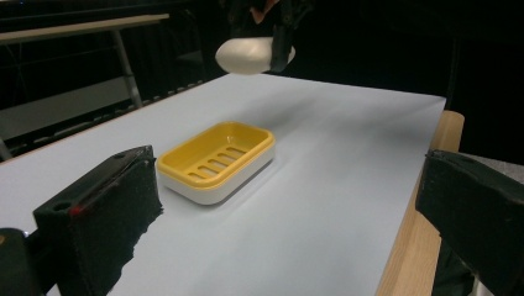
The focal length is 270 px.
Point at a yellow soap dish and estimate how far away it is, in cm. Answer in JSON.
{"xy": [207, 167], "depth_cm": 33.3}
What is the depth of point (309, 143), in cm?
38.6
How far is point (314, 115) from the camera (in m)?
0.470
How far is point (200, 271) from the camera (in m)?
0.219
